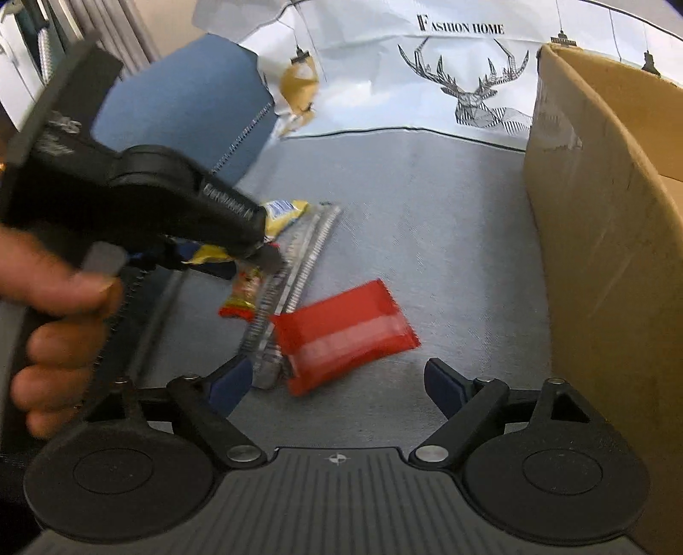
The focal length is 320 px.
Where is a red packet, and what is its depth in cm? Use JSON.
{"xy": [359, 326], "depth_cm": 14.9}
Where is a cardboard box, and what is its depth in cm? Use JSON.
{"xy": [584, 145], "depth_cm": 11.7}
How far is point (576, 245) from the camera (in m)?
0.14
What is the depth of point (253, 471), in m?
0.05
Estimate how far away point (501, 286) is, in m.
0.20
